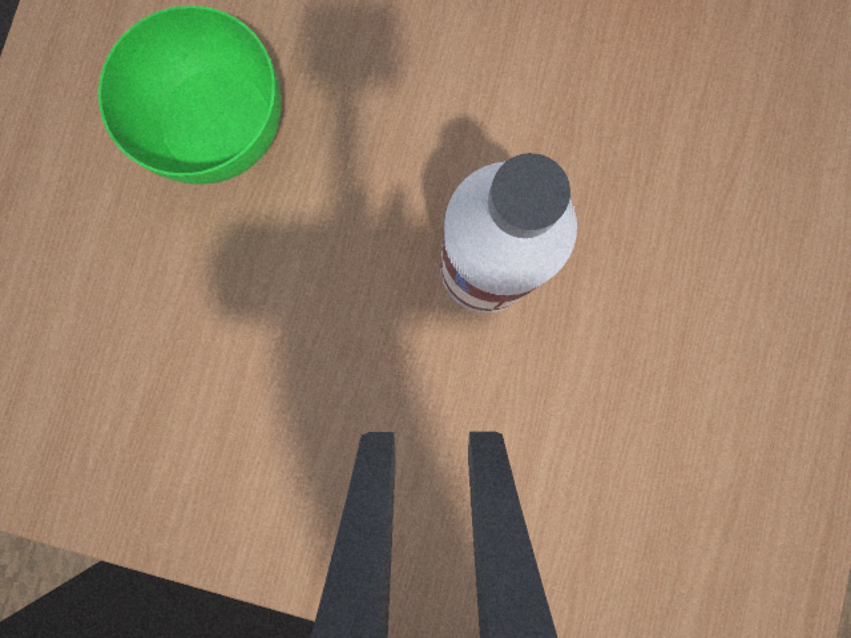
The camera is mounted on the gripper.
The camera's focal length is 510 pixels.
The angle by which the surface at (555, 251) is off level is 60°.
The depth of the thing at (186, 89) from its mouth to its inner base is 0.042 meters.
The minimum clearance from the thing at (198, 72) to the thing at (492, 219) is 0.131 meters.
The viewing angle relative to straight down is 5°.
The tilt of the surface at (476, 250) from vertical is 30°.
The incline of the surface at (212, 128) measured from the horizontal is 0°.
